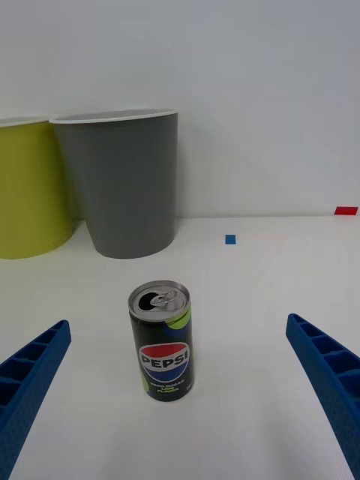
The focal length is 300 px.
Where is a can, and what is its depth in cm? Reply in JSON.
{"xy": [162, 342], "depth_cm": 23.6}
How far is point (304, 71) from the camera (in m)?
0.505
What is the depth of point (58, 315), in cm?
39.1
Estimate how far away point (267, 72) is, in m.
0.511
